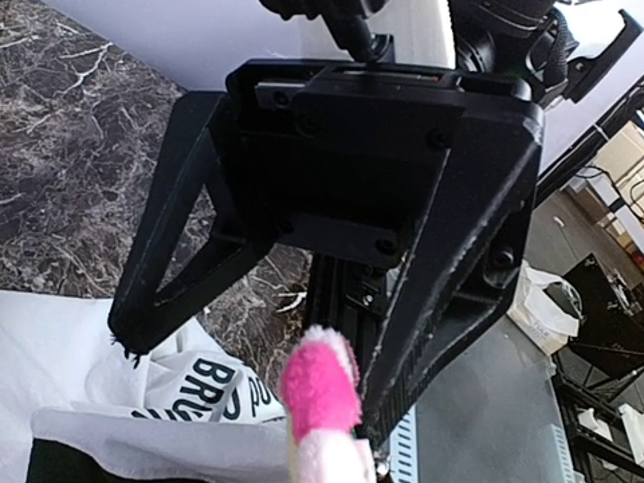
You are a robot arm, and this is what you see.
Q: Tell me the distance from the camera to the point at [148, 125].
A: around 54.3 centimetres
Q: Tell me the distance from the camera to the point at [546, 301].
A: around 81.4 centimetres
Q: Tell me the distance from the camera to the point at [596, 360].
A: around 323.8 centimetres
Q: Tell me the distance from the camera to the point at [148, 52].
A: around 69.1 centimetres
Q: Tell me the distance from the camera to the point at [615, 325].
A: around 313.5 centimetres
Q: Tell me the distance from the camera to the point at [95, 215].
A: around 40.6 centimetres
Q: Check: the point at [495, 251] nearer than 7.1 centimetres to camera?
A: no
